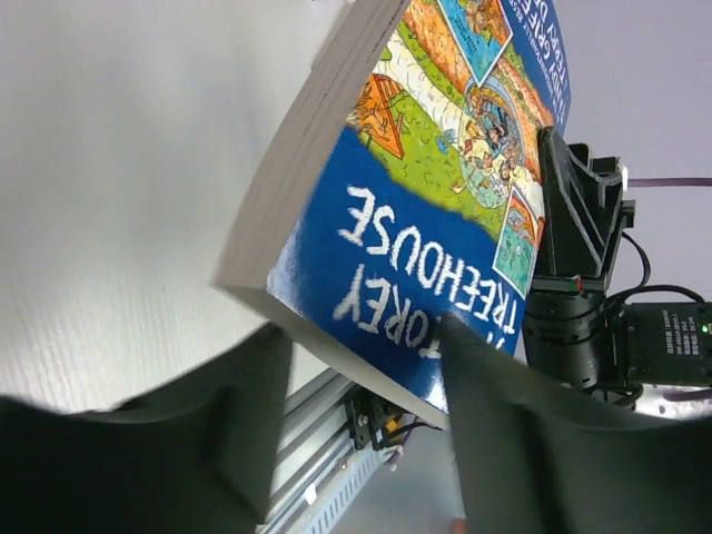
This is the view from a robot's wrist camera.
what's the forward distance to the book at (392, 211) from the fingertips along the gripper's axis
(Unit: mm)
Estimated 10 millimeters.
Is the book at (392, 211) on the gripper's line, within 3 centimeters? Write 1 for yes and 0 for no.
0
